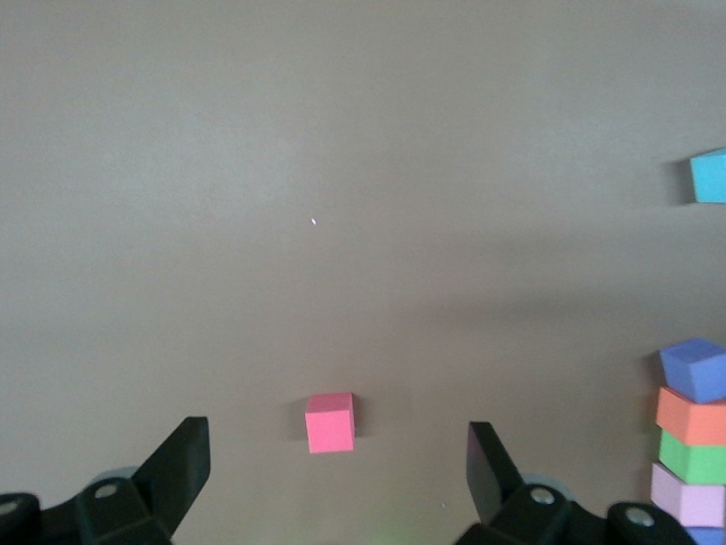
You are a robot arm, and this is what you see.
Prompt: What's the actual width across the pink block at <329, 413>? Answer in a sentence.
Response: The physical width of the pink block at <329, 413> comes out to 6.3cm.

Prompt: Report the depth value at the green block at <699, 464>. Answer in a sentence.
Response: The green block at <699, 464> is at a depth of 61.4cm.

